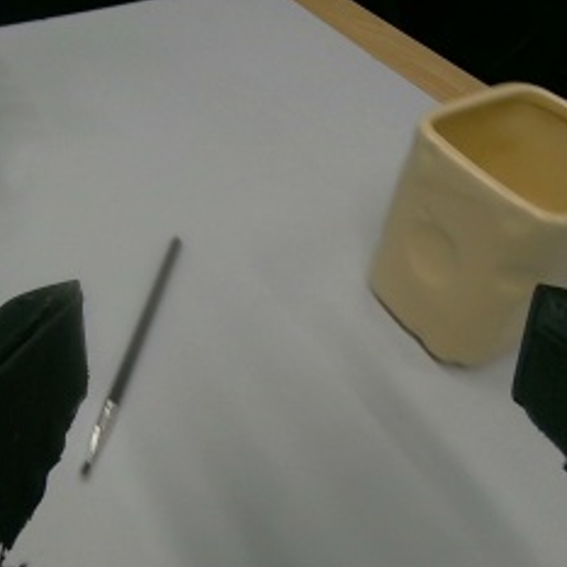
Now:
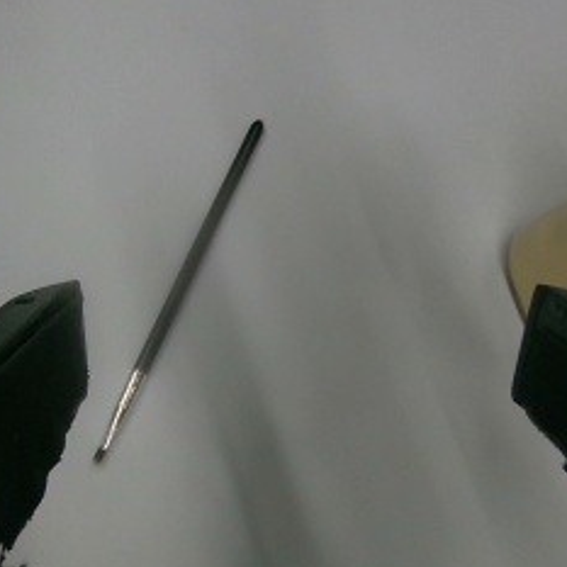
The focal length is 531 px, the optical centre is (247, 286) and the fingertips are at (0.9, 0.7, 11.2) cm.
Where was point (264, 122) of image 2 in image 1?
[180, 238]
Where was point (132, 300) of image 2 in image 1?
[100, 349]
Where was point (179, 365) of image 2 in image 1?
[144, 400]
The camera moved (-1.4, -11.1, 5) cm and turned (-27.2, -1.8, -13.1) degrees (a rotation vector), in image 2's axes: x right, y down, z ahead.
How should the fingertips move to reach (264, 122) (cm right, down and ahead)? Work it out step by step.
In image 1: (180, 238)
Lens distortion: small
Corrected for the turn = (180, 238) rotated by (27.2, 1.8, 13.1) degrees = (234, -63)
Parallax in y = -63 - 122 = -185 px
Pixels from centre = -63 - 286 = -349 px
Depth = (focal length · move down - pixels from centre · move ahead) / parallax = (531 · (-11.1) - (-349) · 5) / (-185) = (-5894.1 - (-1745)) / (-185) = -4149.1 / (-185) = 22.4 cm
Right of the camera = (x - centre x) · depth / focal length = (264 - 247) · 22.4 / 531 = 0.7 cm
Down from the camera = (y - centre y) · depth / focal length = (122 - 286) · 22.4 / 531 = -6.9 cm
From the fingertips = (right, down, depth) - fingertips = (0.7, -6.9, 22.4) - (0.9, 0.7, 11.2) = (-0.2, -7.6, 11.2) cm
Would closing now pinch that exact spot? no
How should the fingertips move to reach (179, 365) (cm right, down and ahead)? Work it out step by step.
In image 1: (144, 400)
Lens distortion: small
Corrected for the turn = (144, 400) rotated by (27.2, 1.8, 13.1) degrees = (165, 120)
Parallax in y = 120 - 365 = -245 px
Pixels from centre = 120 - 286 = -166 px
Depth = (focal length · move down - pixels from centre · move ahead) / parallax = (531 · (-11.1) - (-166) · 5) / (-245) = (-5894.1 - (-830)) / (-245) = -5064.1 / (-245) = 20.7 cm
Right of the camera = (x - centre x) · depth / focal length = (179 - 247) · 20.7 / 531 = -2.7 cm
Down from the camera = (y - centre y) · depth / focal length = (365 - 286) · 20.7 / 531 = 3.1 cm
From the fingertips = (right, down, depth) - fingertips = (-2.7, 3.1, 20.7) - (0.9, 0.7, 11.2) = (-3.6, 2.4, 9.5) cm
Would closing now pinch that exact spot? no
